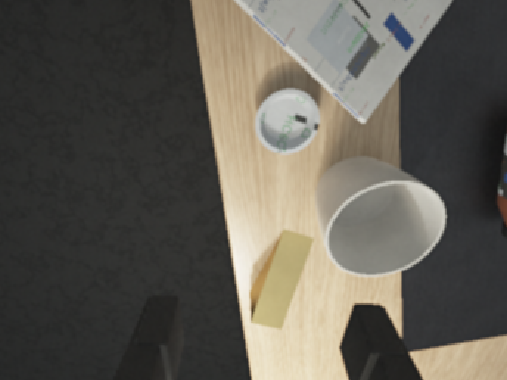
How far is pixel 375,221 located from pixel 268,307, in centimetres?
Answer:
16.3 centimetres
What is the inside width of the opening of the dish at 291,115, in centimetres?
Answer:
5.2 centimetres
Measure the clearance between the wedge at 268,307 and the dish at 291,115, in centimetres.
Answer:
10.1 centimetres
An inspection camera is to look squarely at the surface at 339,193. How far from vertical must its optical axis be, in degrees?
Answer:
86°
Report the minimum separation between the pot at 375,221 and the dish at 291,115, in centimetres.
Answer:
4.0 centimetres
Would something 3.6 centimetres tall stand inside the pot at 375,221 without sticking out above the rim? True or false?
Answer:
true
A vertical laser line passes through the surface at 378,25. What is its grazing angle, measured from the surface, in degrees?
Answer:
68°
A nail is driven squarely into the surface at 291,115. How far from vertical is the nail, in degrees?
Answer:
0°
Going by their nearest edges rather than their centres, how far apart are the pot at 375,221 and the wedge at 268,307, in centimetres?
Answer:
2.9 centimetres
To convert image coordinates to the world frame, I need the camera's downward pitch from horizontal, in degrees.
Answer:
63°
